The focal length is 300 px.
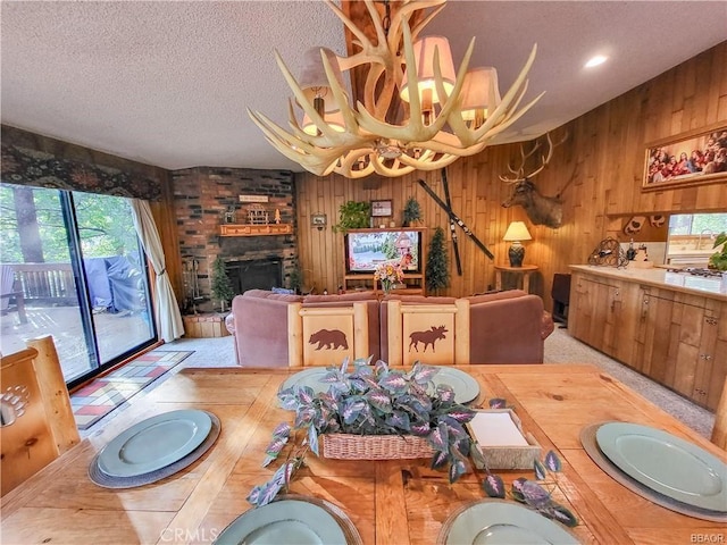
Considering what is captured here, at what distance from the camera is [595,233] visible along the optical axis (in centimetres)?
366

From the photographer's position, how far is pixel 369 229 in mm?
5047

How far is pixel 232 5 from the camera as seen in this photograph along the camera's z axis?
1.40 metres

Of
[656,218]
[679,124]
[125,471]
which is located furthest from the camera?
[656,218]

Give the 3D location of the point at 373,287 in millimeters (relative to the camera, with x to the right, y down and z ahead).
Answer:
(170, 270, 5273)

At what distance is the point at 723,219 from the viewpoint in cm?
261

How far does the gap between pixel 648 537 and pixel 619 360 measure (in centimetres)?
316

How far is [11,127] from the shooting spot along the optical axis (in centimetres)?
242

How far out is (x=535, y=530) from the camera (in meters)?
0.62

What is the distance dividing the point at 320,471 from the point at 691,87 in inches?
153

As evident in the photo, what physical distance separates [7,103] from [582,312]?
5490mm

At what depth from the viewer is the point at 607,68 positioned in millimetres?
2432

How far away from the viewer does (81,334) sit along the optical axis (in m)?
3.18

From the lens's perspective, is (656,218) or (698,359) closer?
(698,359)

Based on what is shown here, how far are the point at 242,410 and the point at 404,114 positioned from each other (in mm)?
1527

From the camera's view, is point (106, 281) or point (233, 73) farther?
point (106, 281)

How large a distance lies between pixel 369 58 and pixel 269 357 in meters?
2.29

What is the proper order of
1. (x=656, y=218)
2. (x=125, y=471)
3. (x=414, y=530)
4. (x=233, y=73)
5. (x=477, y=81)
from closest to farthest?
(x=414, y=530), (x=125, y=471), (x=477, y=81), (x=233, y=73), (x=656, y=218)

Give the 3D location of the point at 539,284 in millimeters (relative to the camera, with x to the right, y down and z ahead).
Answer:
(2784, 189, 4754)

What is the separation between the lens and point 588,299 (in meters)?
3.41

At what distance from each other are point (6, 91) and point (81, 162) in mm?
1116

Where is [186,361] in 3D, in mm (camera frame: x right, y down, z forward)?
(-2082, 1051, 3531)

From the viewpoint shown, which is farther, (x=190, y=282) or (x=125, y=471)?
(x=190, y=282)
